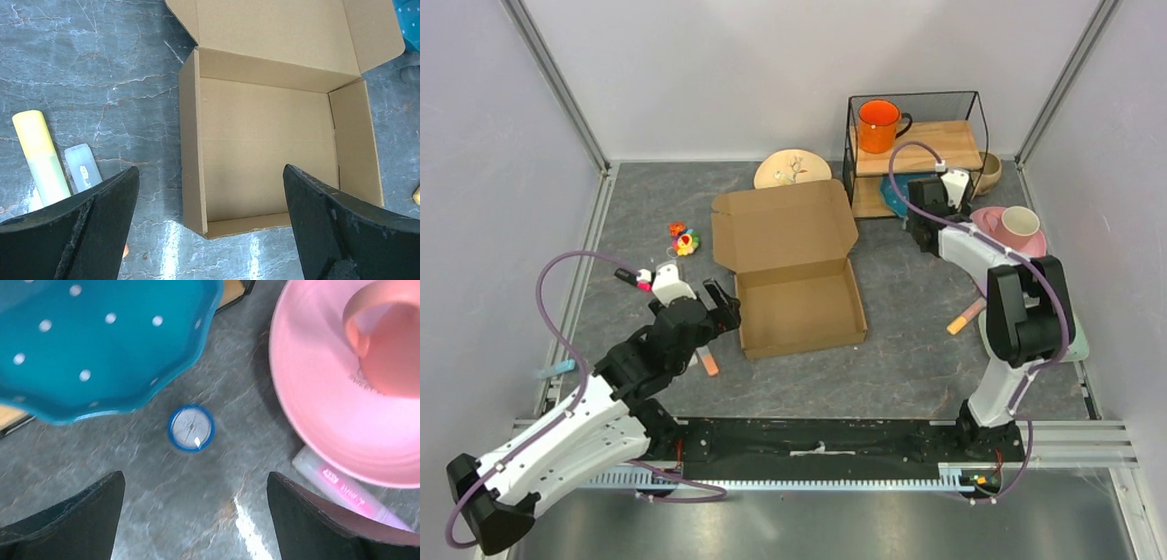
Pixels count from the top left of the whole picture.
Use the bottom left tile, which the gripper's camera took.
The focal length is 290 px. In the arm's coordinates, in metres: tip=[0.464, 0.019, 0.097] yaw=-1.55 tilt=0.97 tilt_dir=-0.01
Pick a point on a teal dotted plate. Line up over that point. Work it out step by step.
Teal dotted plate: pixel (88, 332)
Where the gripper would land: (191, 475)
Gap right in the picture ≈ -0.073 m
Gap up in the picture ≈ 0.101 m
Picture right, in the arm's axes = (cos(yaw), sin(yaw)) = (cos(-1.55), sin(-1.55)) = (0.021, -1.000)
Picture up, in the arm's axes = (-sin(yaw), cos(yaw)) = (1.000, 0.021)
Move = gap right * picture right + gap up * picture up = -0.073 * (0.021, -1.000) + 0.101 * (1.000, 0.021) = (0.099, 0.075) m
New position = tip + move = (0.464, 0.019) + (0.099, 0.075) = (0.563, 0.094) m
Length of the move = sqrt(0.099^2 + 0.075^2) = 0.124 m
Lined up already (within 0.02 m)? 0.124 >= 0.02, so no
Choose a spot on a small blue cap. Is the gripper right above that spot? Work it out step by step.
Small blue cap: pixel (191, 427)
Where the gripper would land: (191, 475)
Gap right in the picture ≈ -0.001 m
Gap up in the picture ≈ 0.028 m
Picture right, in the arm's axes = (cos(yaw), sin(yaw)) = (cos(-1.55), sin(-1.55)) = (0.021, -1.000)
Picture up, in the arm's axes = (-sin(yaw), cos(yaw)) = (1.000, 0.021)
Move = gap right * picture right + gap up * picture up = -0.001 * (0.021, -1.000) + 0.028 * (1.000, 0.021) = (0.028, 0.002) m
New position = tip + move = (0.464, 0.019) + (0.028, 0.002) = (0.492, 0.021) m
Length of the move = sqrt(0.028^2 + 0.002^2) = 0.028 m
Lined up (within 0.02 m)? 0.028 >= 0.02, so no
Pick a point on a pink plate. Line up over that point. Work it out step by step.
Pink plate: pixel (320, 407)
Where the gripper would land: (191, 475)
Gap right in the picture ≈ 0.100 m
Gap up in the picture ≈ 0.052 m
Picture right, in the arm's axes = (cos(yaw), sin(yaw)) = (cos(-1.55), sin(-1.55)) = (0.021, -1.000)
Picture up, in the arm's axes = (-sin(yaw), cos(yaw)) = (1.000, 0.021)
Move = gap right * picture right + gap up * picture up = 0.100 * (0.021, -1.000) + 0.052 * (1.000, 0.021) = (0.054, -0.099) m
New position = tip + move = (0.464, 0.019) + (0.054, -0.099) = (0.518, -0.080) m
Length of the move = sqrt(0.054^2 + (-0.099)^2) = 0.113 m
Lined up already (within 0.02 m)? 0.113 >= 0.02, so no
